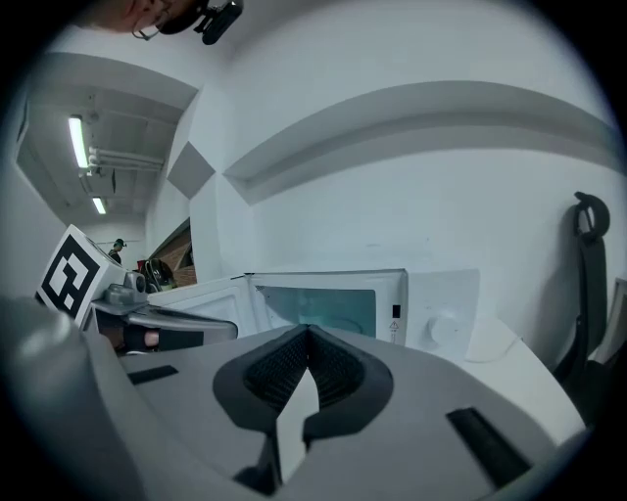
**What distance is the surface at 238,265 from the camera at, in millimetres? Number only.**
650

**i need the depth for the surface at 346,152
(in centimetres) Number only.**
47.4

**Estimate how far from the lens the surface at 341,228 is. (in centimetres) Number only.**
51.4

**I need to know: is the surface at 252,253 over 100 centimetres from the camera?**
No.

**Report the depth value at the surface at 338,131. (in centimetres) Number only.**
45.4

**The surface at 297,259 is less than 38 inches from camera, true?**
Yes.

